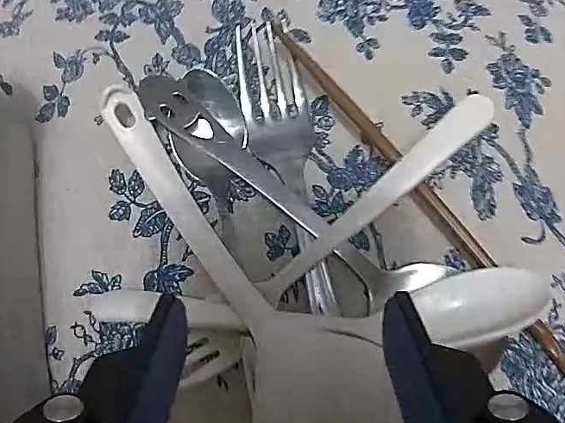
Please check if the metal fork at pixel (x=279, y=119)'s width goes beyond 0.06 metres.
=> No
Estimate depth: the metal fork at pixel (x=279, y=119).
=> 0.213 metres
